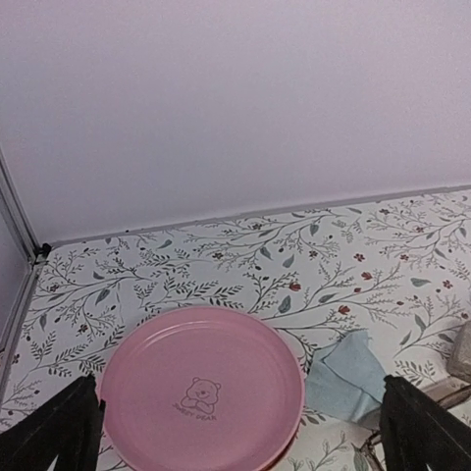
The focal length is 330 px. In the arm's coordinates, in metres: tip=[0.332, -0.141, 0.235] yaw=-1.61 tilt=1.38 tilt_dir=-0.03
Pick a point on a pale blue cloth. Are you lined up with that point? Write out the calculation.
Pale blue cloth: at (345, 377)
Where the gripper would land if lowered vertically: below the picture
Offset right in the picture ≈ 0.102 m
Offset up in the picture ≈ 0.117 m
Picture right, in the arm's axes = (cos(yaw), sin(yaw)) = (cos(-1.61), sin(-1.61)) = (-0.039, -0.999)
Picture up, in the arm's axes = (-sin(yaw), cos(yaw)) = (0.999, -0.039)
Move = offset right × picture right + offset up × picture up = 0.102 × (-0.039, -0.999) + 0.117 × (0.999, -0.039) = (0.113, -0.106) m
Target = tip + move = (0.332, -0.141) + (0.113, -0.106) = (0.445, -0.247) m
Distance to move = √(0.113² + (-0.106)²) = 0.155 m
Lined up (within 0.02 m)? 0.155 ≥ 0.02, so no
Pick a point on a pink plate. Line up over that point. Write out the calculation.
Pink plate: at (201, 388)
Where the gripper would land if lowered vertically: below the picture
Offset right in the picture ≈ -0.046 m
Offset up in the picture ≈ 0.111 m
Picture right, in the arm's axes = (cos(yaw), sin(yaw)) = (cos(-1.61), sin(-1.61)) = (-0.039, -0.999)
Picture up, in the arm's axes = (-sin(yaw), cos(yaw)) = (0.999, -0.039)
Move = offset right × picture right + offset up × picture up = -0.046 × (-0.039, -0.999) + 0.111 × (0.999, -0.039) = (0.113, 0.042) m
Target = tip + move = (0.332, -0.141) + (0.113, 0.042) = (0.445, -0.099) m
Distance to move = √(0.113² + 0.042²) = 0.121 m
Lined up to begin with (within 0.02 m)? 0.121 ≥ 0.02, so no
